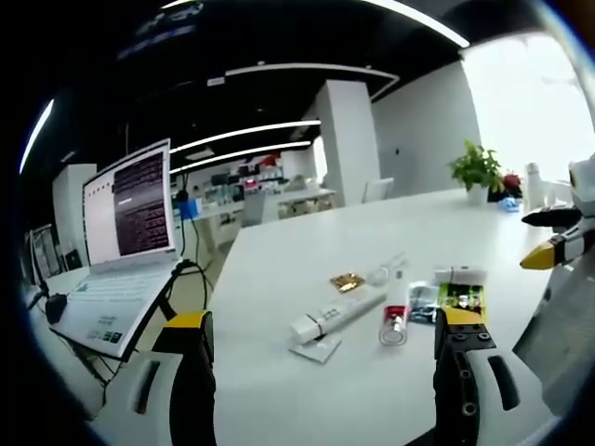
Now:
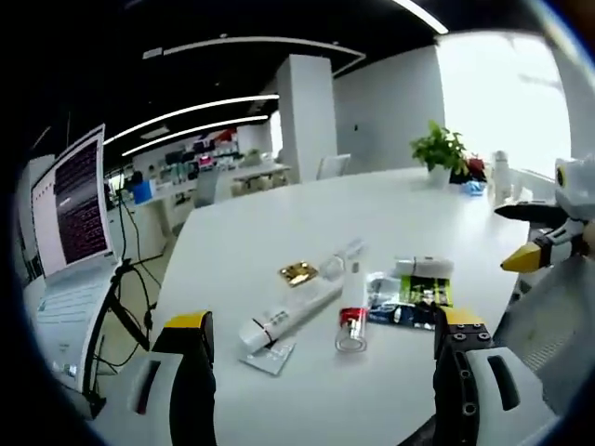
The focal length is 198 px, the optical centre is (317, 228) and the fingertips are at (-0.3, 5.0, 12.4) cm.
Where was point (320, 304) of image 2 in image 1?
[367, 305]
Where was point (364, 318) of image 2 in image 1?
[406, 316]
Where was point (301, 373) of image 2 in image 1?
[346, 362]
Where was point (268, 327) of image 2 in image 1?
[320, 322]
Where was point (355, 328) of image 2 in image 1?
[398, 322]
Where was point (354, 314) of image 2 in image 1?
[398, 311]
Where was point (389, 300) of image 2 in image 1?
[428, 304]
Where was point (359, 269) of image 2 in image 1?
[402, 276]
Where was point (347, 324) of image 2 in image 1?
[391, 320]
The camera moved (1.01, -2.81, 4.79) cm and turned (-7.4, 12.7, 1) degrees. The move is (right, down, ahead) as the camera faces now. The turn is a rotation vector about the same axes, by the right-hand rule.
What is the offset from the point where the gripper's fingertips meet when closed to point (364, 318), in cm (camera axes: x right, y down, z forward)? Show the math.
In image 1: (406, 316)
Lens distortion: too large to triangulate
Depth: about 23.3 cm
Right of the camera: about 6.2 cm
Down from the camera: about 11.7 cm
From the fingertips = (right, down, depth) - fingertips = (6.2, 11.7, 23.3) - (-0.3, 5.0, 12.4) = (6.5, 6.7, 10.9) cm
Between the fingers? no
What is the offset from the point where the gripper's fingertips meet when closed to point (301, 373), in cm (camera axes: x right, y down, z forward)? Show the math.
In image 1: (346, 362)
Lens distortion: too large to triangulate
Depth: about 19.2 cm
Right of the camera: about -1.9 cm
Down from the camera: about 17.5 cm
From the fingertips = (right, down, depth) - fingertips = (-1.9, 17.5, 19.2) - (-0.3, 5.0, 12.4) = (-1.6, 12.5, 6.8) cm
Between the fingers? no
